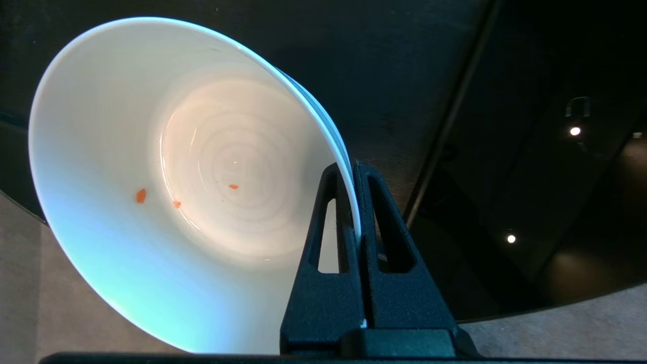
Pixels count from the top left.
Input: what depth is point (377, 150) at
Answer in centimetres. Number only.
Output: 23.6
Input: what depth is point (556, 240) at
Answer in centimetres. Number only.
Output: 23.3
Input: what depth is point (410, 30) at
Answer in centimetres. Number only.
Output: 21.2
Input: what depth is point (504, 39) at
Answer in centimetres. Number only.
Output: 20.7
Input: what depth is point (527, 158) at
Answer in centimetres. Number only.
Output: 22.5
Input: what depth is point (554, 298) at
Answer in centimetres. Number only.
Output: 24.5
